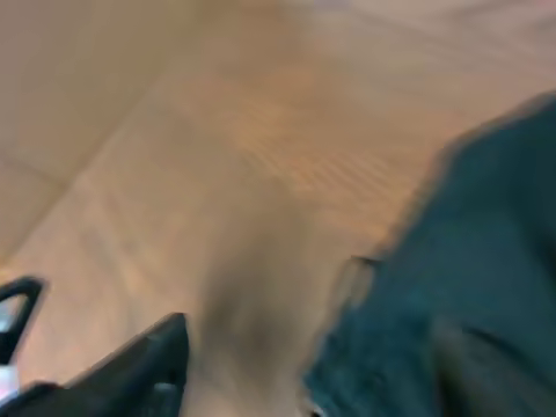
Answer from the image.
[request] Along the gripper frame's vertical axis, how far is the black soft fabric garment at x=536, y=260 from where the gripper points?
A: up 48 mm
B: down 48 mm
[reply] B
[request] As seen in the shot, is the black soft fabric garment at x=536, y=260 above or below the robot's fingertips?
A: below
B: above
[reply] B
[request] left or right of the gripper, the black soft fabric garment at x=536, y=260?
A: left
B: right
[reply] B
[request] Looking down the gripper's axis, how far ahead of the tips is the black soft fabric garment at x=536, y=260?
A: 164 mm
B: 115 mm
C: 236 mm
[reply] B
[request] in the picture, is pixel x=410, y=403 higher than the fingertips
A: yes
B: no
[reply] B
